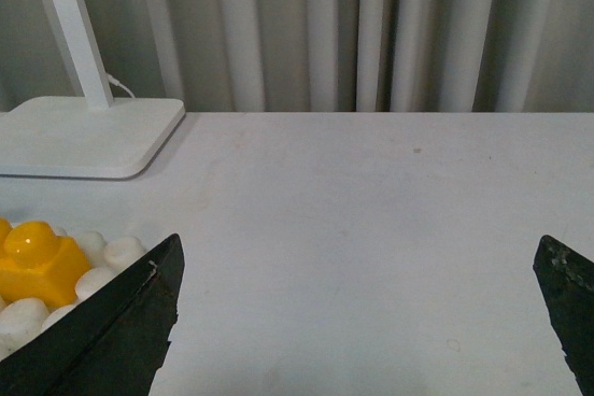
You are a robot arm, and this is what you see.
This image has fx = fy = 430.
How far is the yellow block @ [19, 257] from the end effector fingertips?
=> 24.7 cm
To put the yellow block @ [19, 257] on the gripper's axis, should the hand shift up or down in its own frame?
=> down
